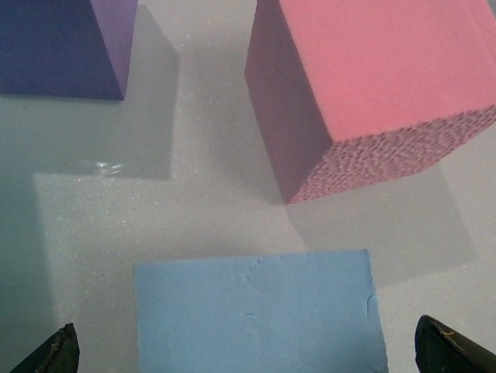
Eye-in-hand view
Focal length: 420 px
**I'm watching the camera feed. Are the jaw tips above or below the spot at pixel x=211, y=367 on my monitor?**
above

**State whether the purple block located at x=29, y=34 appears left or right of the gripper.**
left

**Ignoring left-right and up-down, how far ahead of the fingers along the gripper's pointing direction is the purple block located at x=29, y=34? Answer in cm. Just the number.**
7.6

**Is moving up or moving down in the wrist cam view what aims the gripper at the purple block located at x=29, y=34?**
up

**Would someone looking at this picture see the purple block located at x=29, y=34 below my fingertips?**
no

